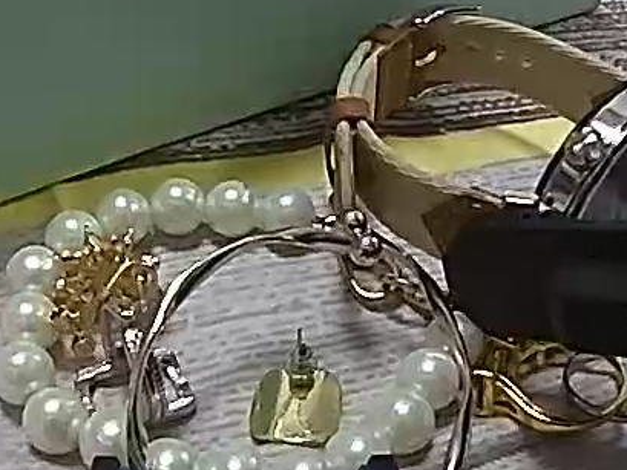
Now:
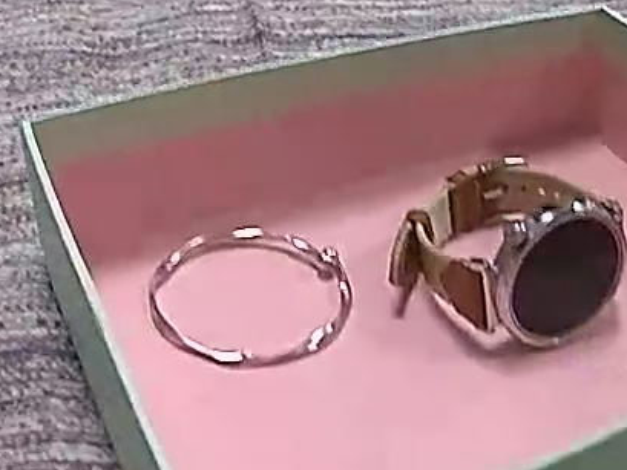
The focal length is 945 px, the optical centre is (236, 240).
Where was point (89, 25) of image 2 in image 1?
out of view
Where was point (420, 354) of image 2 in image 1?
out of view
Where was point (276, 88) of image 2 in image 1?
out of view
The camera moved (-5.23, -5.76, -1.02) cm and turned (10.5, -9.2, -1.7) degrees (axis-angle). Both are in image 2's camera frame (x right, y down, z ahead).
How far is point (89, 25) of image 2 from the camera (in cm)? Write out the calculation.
In image 1: out of view, so can't triangulate
Depth by eye ~ 38.5 cm
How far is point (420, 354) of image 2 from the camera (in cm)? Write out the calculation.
In image 1: out of view, so can't triangulate
Depth by eye ~ 24.3 cm
